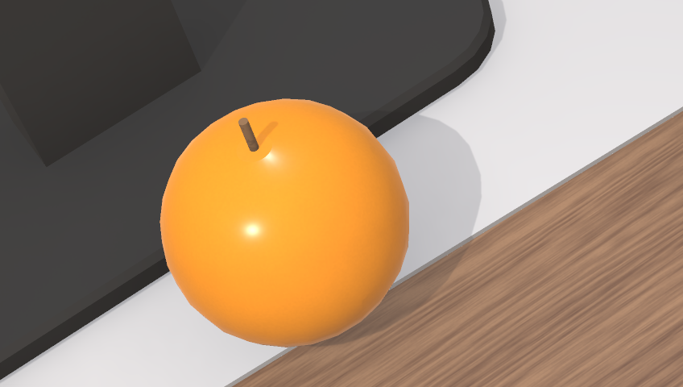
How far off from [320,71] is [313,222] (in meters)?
0.103

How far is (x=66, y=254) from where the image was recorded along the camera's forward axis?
0.533m

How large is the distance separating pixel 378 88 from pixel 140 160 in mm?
73

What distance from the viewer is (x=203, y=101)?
22.02 inches

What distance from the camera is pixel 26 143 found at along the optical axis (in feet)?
1.857

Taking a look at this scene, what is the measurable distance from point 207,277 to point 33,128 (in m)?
0.102

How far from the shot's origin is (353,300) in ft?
1.555

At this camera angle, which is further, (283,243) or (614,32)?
(614,32)

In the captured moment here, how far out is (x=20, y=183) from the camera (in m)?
0.556

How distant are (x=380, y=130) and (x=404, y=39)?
0.031 metres

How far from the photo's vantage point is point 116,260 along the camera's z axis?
20.75 inches

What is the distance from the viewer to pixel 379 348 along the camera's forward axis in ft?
1.640

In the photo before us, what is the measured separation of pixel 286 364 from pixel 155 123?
9.5 centimetres

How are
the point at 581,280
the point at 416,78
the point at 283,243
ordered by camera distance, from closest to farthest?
the point at 283,243
the point at 581,280
the point at 416,78

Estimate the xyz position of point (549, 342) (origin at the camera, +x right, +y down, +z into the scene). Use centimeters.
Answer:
(5.4, 3.9, 48.8)

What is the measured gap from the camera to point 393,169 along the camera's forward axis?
1.590 ft

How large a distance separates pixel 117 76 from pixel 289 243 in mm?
115

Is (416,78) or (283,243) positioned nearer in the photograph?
(283,243)

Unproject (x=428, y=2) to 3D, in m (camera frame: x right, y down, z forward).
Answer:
(0.026, -0.058, 0.563)

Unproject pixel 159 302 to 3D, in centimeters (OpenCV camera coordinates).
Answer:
(-5.1, 3.1, 52.6)

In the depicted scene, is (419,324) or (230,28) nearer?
(419,324)

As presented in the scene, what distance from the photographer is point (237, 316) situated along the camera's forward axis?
47.4 centimetres

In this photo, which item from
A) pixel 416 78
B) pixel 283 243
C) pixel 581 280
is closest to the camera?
pixel 283 243
